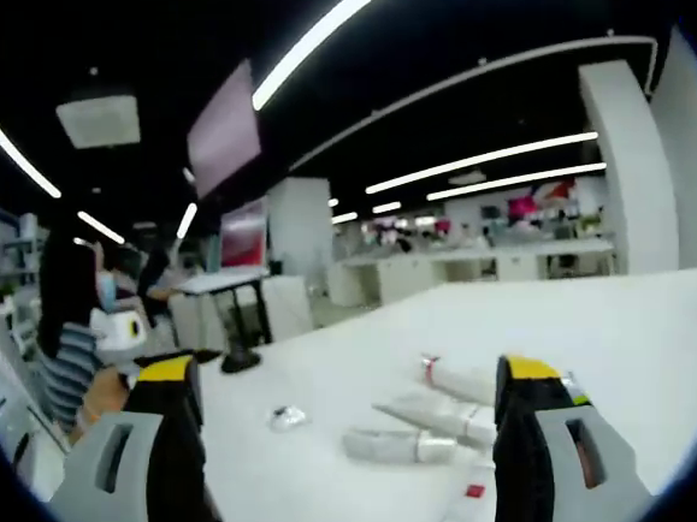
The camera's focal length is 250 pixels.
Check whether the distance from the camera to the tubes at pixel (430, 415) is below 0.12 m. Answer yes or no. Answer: No.
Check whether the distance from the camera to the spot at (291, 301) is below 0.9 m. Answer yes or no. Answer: No.
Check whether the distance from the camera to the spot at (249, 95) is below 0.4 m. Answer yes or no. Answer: No.
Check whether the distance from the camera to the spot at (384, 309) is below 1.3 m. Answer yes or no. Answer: Yes.
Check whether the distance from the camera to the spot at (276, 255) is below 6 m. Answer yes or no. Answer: Yes.
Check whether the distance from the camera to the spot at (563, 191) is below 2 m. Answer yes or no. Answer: No.
